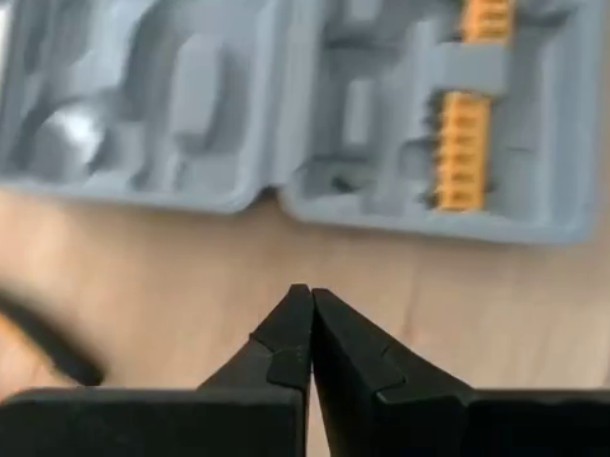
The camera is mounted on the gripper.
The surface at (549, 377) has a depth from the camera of 182 millimetres.
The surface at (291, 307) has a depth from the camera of 90 millimetres.
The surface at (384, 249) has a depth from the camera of 187 millimetres.
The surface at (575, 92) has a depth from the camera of 178 millimetres.
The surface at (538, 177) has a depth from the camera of 185 millimetres.
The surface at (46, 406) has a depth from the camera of 33 millimetres.
